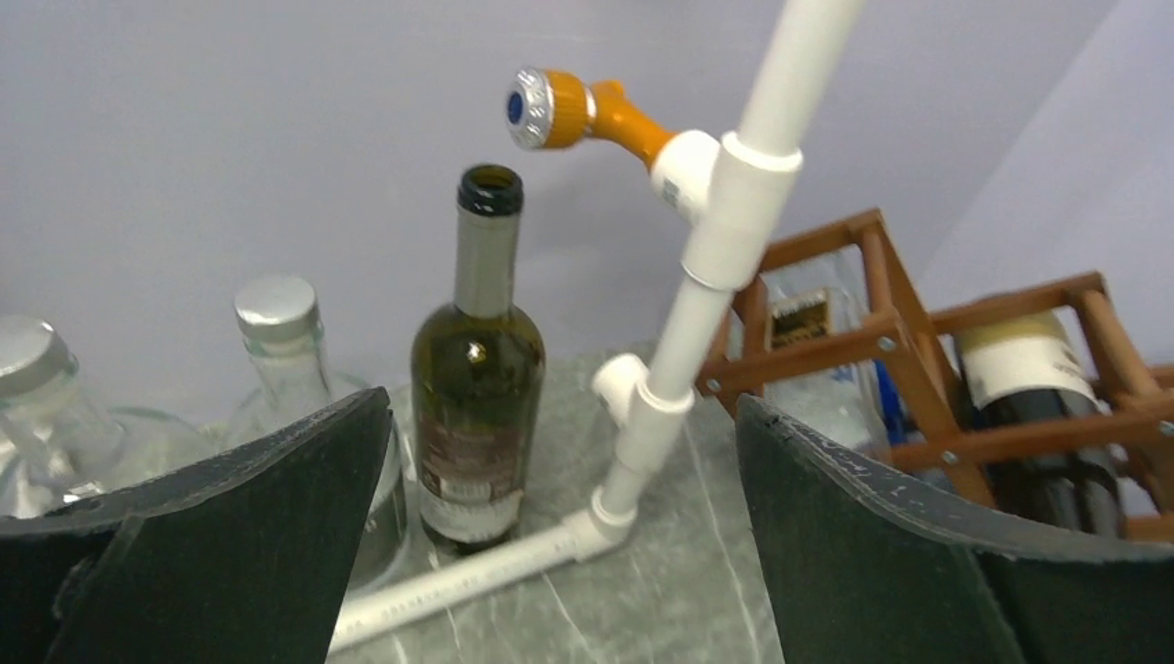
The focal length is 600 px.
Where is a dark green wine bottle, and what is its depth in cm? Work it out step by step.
Location: (476, 388)
Edges: (411, 357), (544, 357)
Span in pixels = 544 − 411 = 133 px
Physical span ≈ 7.1 cm
Distance from the camera = focal length × physical span ÷ span in pixels = 600 × 7.1 ÷ 133 = 32.0 cm
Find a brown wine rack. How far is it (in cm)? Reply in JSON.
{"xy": [886, 325], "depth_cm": 32.6}
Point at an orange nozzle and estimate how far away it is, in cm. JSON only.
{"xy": [568, 111], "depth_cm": 28.3}
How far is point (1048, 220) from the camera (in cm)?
61.9
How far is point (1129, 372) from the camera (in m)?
0.347
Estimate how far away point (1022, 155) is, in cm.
63.2
